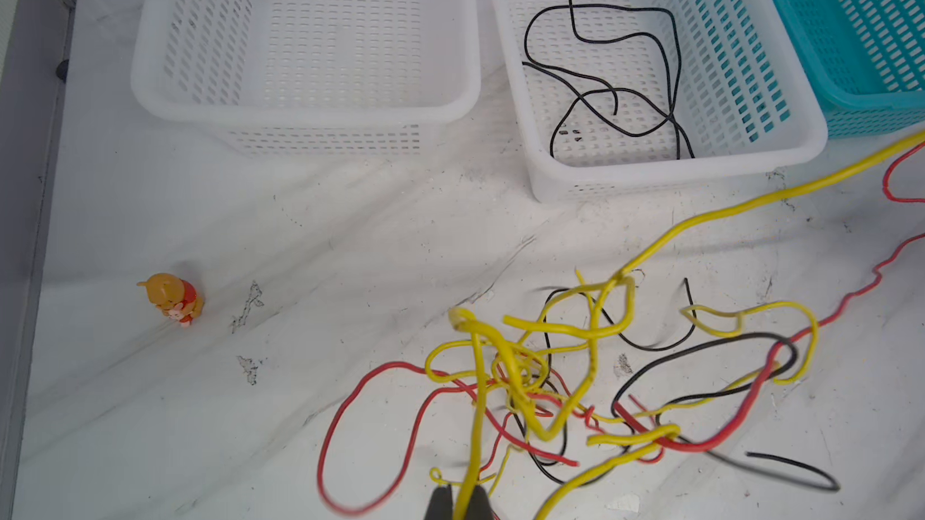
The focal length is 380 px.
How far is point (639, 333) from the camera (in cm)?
36.6
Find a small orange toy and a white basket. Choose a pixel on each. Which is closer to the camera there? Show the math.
Small orange toy: pixel (173, 295), depth ≈ 30.8 cm
White basket: pixel (315, 60), depth ≈ 41.5 cm
Compare the depths: 30.8 < 41.5
Closer to the camera: small orange toy
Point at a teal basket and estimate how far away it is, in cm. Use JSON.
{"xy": [896, 32], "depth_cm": 45.5}
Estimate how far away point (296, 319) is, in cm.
34.4
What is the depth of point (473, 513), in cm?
8.2
